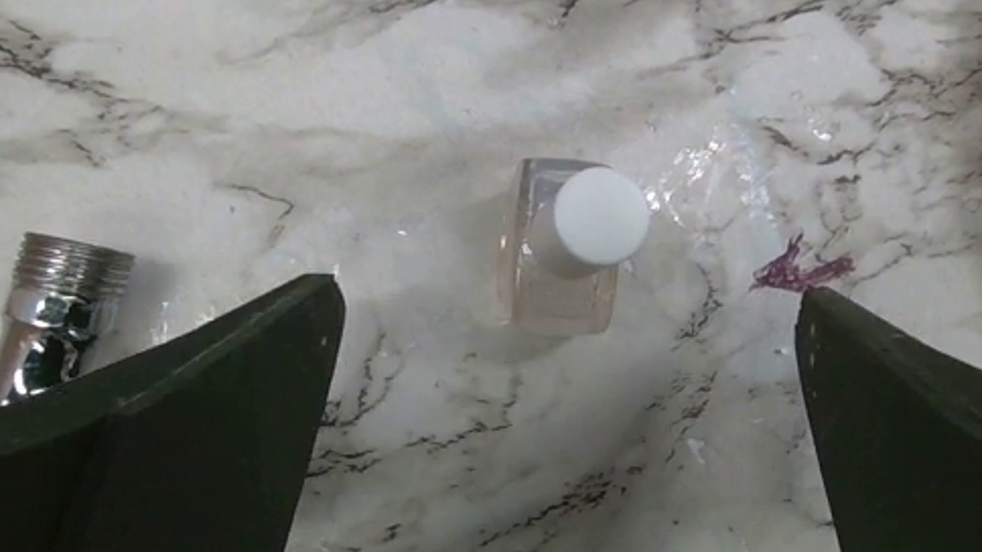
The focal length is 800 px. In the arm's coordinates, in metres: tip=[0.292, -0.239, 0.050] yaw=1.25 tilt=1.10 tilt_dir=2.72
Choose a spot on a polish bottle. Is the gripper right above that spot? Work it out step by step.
Polish bottle: at (577, 218)
Spot straight below the gripper: (559, 308)
Gap right in the image ≈ -0.003 m
Gap up in the image ≈ 0.011 m
Image right, in the arm's axes = (cos(yaw), sin(yaw)) = (cos(1.25), sin(1.25)) = (0.315, 0.949)
Image up, in the arm's axes = (-sin(yaw), cos(yaw)) = (-0.949, 0.315)
Move = gap right · image right + gap up · image up = -0.003 · (0.315, 0.949) + 0.011 · (-0.949, 0.315) = (-0.011, 0.001) m
Goal = tip + move = (0.292, -0.239) + (-0.011, 0.001) = (0.281, -0.238) m
Distance to move = √((-0.011)² + 0.001²) = 0.011 m
Lined up (within 0.02 m)? 0.011 < 0.02, so yes
